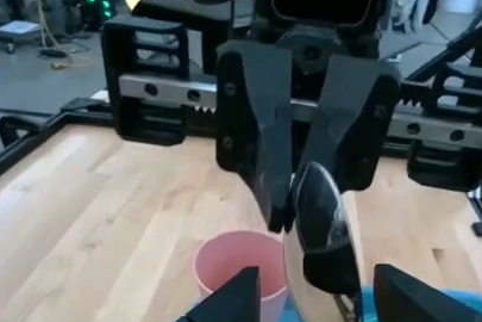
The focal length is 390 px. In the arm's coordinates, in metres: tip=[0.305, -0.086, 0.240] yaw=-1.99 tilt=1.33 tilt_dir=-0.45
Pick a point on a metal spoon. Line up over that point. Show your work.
Metal spoon: at (319, 234)
Spot straight below the gripper: (313, 278)
Offset right in the image ≈ -0.001 m
Offset up in the image ≈ -0.002 m
Image right, in the arm's axes = (cos(yaw), sin(yaw)) = (cos(-1.99), sin(-1.99)) = (-0.407, -0.913)
Image up, in the arm's axes = (-sin(yaw), cos(yaw)) = (0.913, -0.407)
Move = offset right × image right + offset up × image up = -0.001 × (-0.407, -0.913) + (-0.002) × (0.913, -0.407) = (-0.001, 0.002) m
Target = tip + move = (0.305, -0.086) + (-0.001, 0.002) = (0.304, -0.084) m
Length of the move = √((-0.001)² + 0.002²) = 0.002 m
Lined up before the move (within 0.02 m)? 0.002 < 0.02, so yes
